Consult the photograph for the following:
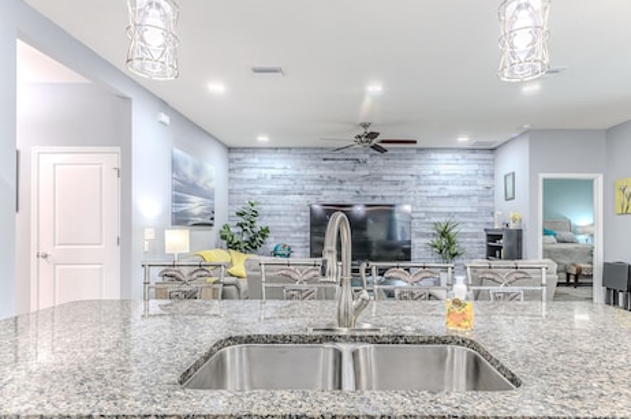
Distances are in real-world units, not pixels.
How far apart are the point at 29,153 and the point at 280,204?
12.9 feet

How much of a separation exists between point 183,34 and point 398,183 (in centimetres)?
511

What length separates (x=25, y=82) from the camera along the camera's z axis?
485 cm

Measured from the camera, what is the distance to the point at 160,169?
5263 mm

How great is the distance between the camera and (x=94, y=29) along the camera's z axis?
3.45m

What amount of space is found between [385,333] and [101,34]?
11.0 feet

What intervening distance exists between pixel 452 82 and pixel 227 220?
4817 mm

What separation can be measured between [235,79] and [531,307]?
3597 mm

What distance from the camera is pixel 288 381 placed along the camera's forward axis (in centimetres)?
125

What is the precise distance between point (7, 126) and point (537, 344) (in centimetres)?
324

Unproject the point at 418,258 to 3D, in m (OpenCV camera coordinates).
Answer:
(1.83, 0.87, 7.77)

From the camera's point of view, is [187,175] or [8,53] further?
[187,175]

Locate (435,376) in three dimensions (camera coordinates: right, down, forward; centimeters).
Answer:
(33, 46, 121)

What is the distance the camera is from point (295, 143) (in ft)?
25.1

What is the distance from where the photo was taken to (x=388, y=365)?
124 cm

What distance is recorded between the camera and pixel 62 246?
15.7 feet

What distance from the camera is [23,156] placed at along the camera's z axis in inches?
193

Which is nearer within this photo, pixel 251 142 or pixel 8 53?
pixel 8 53

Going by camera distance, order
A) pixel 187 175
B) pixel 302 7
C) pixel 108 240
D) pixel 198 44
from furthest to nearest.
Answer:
pixel 187 175 → pixel 108 240 → pixel 198 44 → pixel 302 7

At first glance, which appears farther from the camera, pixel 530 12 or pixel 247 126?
pixel 247 126

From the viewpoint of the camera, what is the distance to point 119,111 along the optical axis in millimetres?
4729

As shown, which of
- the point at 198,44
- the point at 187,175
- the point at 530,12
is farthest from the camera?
the point at 187,175

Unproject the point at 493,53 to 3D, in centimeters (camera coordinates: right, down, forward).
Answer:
(146, -126, 362)
